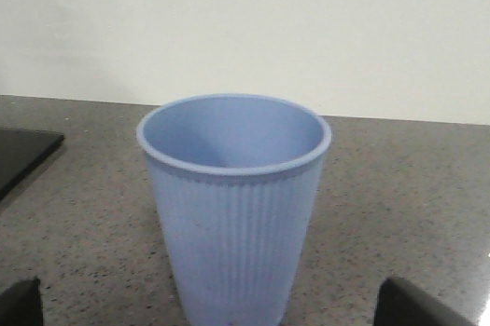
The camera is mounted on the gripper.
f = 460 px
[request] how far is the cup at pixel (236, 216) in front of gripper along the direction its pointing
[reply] 57 millimeters
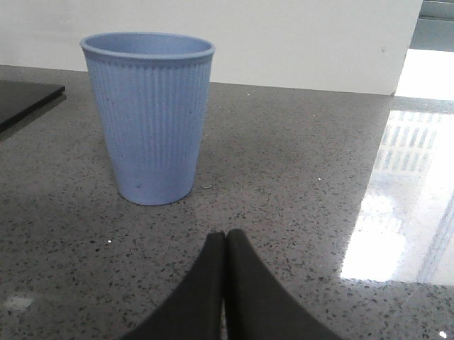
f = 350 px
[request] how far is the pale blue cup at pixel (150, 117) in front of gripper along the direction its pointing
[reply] 106 millimeters
